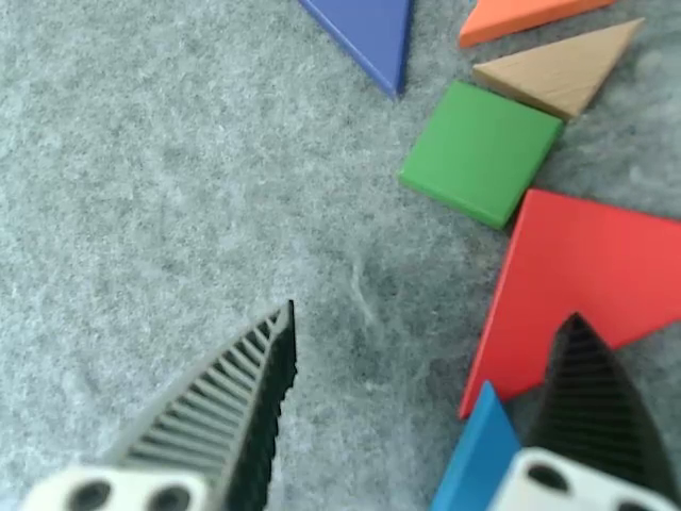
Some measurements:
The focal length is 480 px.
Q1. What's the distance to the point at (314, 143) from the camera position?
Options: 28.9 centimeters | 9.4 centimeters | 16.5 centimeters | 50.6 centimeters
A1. 16.5 centimeters

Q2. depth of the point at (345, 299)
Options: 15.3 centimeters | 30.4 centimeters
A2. 15.3 centimeters

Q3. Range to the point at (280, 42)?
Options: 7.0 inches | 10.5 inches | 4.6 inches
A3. 7.0 inches

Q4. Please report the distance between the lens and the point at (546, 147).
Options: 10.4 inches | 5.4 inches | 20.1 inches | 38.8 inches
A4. 5.4 inches

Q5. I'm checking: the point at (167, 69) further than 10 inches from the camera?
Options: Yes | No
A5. No

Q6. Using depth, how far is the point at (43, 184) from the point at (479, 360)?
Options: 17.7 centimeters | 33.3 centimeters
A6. 17.7 centimeters

